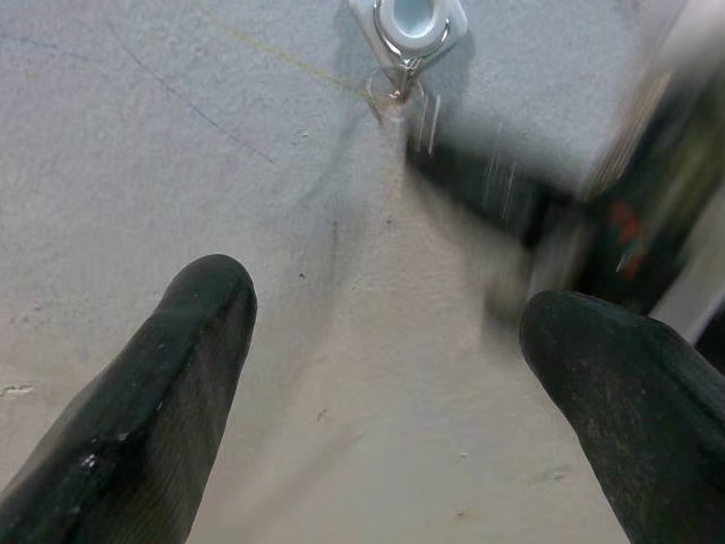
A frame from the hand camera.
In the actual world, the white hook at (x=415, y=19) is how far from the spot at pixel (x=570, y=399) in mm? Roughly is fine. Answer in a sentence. It's about 164 mm.
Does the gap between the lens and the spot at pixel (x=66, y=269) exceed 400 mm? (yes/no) no
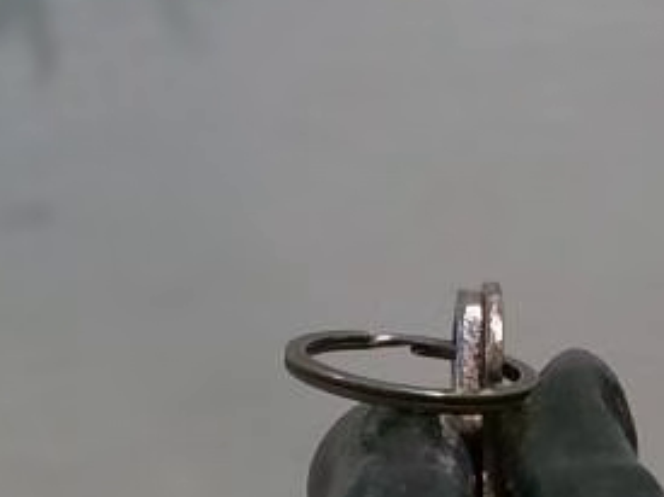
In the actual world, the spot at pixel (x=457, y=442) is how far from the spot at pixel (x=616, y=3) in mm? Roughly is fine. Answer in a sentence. It's about 554 mm.
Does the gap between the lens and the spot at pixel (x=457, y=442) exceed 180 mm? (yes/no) no
